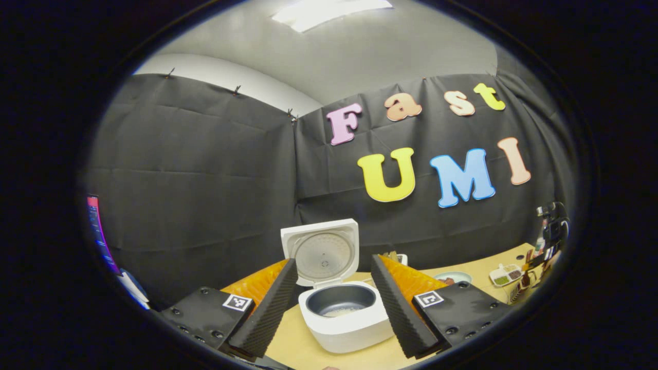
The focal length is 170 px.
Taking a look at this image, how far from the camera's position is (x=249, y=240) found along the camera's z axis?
877 millimetres

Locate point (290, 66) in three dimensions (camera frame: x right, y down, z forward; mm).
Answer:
(-601, -2125, 1821)

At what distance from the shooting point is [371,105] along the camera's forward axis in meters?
1.071

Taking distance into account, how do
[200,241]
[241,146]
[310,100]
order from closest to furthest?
[200,241]
[241,146]
[310,100]

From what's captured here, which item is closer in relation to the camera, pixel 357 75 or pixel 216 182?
pixel 216 182

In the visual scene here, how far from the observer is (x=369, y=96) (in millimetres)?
1093

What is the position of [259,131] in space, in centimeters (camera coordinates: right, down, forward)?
(-54.3, -49.7, 114.1)

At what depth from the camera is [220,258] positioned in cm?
67.7

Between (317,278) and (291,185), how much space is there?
93.2cm

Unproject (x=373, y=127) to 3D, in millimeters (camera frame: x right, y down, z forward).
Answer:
(311, -471, 1038)

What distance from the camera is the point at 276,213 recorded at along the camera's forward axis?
1.121 meters

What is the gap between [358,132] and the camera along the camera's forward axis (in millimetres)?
1102

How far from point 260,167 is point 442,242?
129.1cm

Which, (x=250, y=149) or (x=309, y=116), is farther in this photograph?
(x=309, y=116)

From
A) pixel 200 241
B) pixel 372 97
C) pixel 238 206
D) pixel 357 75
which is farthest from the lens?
pixel 357 75

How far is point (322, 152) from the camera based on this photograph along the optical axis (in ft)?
4.110

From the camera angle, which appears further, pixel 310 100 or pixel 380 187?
pixel 310 100

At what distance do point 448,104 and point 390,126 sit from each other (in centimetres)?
46.2

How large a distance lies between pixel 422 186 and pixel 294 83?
277.7 cm

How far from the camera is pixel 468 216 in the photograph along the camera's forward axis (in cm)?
63.1

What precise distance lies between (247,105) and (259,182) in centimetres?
73.0

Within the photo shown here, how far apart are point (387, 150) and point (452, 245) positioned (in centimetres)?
76.7

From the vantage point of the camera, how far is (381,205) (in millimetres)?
942
